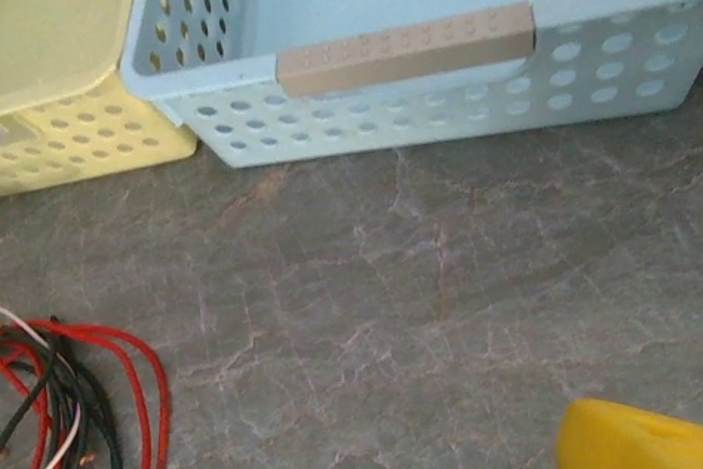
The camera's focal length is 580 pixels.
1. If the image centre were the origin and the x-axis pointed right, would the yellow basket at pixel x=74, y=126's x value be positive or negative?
negative
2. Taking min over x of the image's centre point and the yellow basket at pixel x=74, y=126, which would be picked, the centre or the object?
the object
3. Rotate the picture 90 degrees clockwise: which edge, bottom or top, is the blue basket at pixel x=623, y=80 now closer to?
bottom
